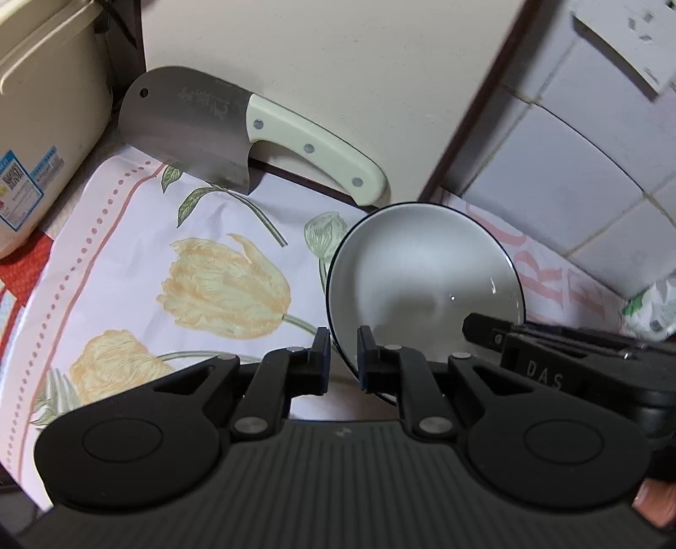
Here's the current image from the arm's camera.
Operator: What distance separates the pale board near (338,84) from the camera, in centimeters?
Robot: 17.6 centimeters
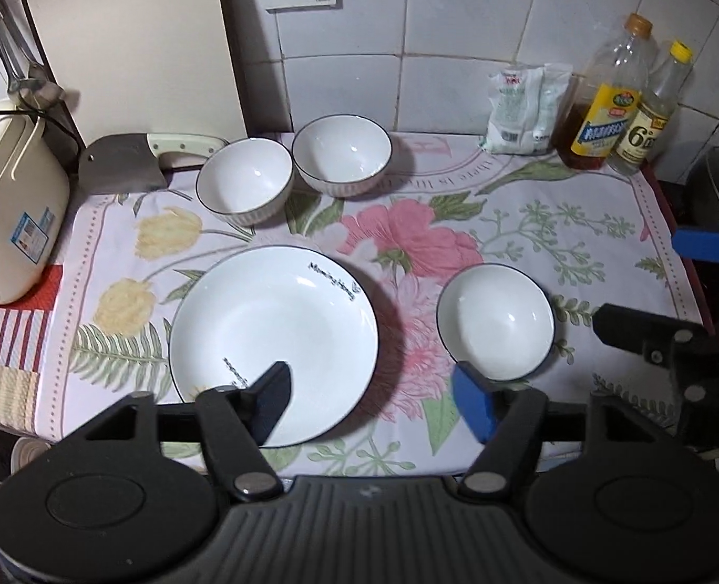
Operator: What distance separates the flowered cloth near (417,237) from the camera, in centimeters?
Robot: 45.5 centimeters
